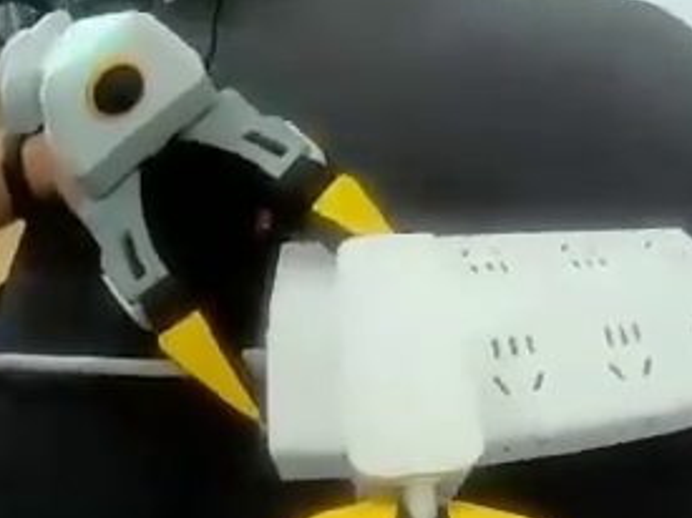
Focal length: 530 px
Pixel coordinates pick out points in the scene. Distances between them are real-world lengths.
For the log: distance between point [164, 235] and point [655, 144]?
330 millimetres

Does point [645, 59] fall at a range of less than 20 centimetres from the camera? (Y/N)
N

